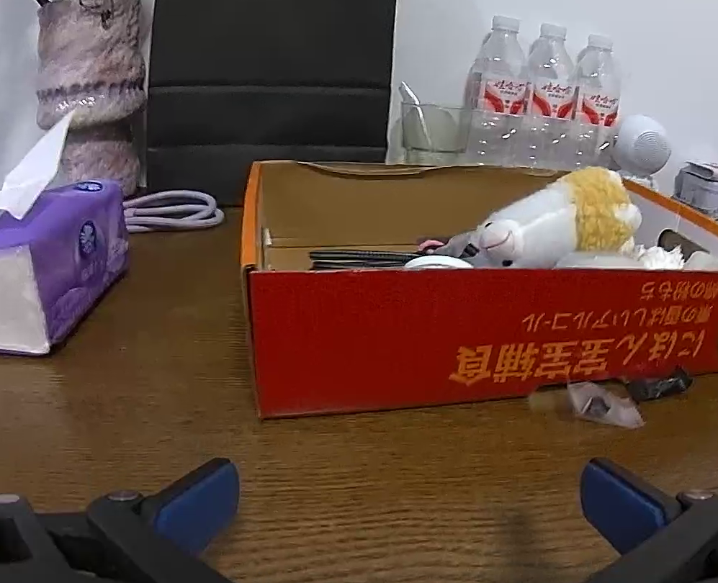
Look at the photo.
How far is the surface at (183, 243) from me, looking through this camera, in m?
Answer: About 0.445m.
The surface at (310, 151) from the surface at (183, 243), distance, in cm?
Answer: About 17.4cm.
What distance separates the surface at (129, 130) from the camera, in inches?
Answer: About 22.3in.
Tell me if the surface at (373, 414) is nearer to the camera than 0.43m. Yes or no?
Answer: Yes.
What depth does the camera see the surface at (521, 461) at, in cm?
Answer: About 21.2cm.
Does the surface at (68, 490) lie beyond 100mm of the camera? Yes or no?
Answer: Yes.
